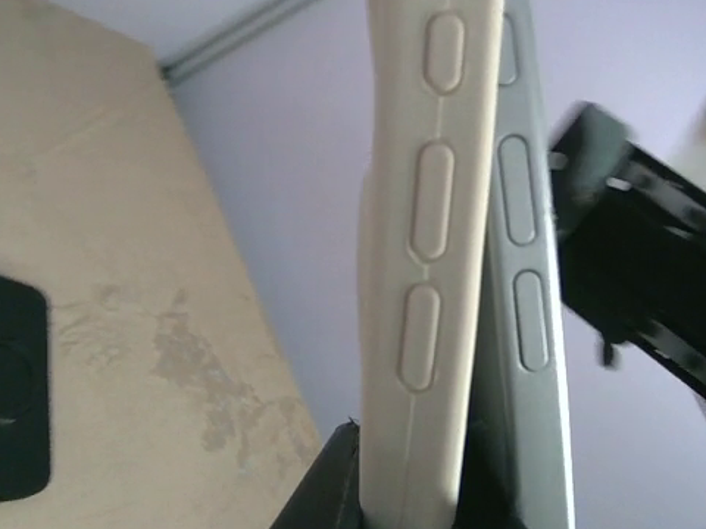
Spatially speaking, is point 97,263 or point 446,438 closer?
point 446,438

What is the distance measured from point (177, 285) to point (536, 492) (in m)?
0.600

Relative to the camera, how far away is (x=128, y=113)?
2.240 ft

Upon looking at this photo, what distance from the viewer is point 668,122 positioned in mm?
681

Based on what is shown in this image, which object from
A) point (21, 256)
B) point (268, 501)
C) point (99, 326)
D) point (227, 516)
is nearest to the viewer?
point (21, 256)

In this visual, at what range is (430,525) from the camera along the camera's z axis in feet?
0.205

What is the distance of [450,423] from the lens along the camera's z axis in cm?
5.8

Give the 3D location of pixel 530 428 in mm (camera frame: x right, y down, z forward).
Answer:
(20, 18, 63)

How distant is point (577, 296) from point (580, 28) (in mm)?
604

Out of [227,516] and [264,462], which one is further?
[264,462]

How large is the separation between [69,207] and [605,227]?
472mm

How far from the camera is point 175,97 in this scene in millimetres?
863

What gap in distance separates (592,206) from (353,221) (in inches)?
23.29

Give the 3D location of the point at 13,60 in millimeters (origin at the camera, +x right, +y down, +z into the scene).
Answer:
(-314, -189, 544)

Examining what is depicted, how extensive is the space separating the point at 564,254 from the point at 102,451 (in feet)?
1.265

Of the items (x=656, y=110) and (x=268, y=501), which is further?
(x=656, y=110)

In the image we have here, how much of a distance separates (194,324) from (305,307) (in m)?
0.228

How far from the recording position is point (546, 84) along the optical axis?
717 mm

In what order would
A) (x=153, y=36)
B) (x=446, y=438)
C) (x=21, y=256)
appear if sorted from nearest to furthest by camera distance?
(x=446, y=438) < (x=21, y=256) < (x=153, y=36)

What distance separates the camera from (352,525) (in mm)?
66

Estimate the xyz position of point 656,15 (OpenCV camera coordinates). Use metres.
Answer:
(0.376, -0.308, 0.676)

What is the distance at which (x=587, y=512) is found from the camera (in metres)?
0.748

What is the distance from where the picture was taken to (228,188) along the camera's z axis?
0.851 meters
